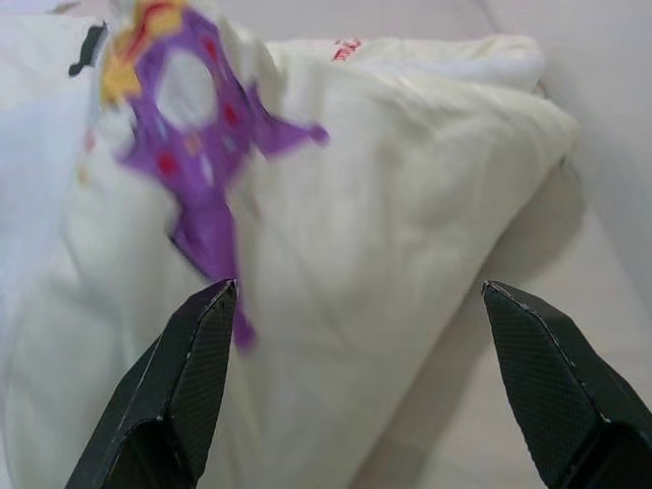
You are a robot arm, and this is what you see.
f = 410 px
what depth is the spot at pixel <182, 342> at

Roughly 7.9 centimetres from the viewpoint.

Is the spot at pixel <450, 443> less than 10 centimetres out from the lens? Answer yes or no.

no

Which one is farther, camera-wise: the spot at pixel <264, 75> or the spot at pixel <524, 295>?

I'd go with the spot at pixel <264, 75>.

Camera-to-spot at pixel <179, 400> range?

7.2 centimetres or so.

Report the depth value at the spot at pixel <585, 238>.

I'd estimate 30.1 centimetres.

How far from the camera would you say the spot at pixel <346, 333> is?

Roughly 18.9 centimetres.

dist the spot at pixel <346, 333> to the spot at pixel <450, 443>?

I'd say 8.7 centimetres.

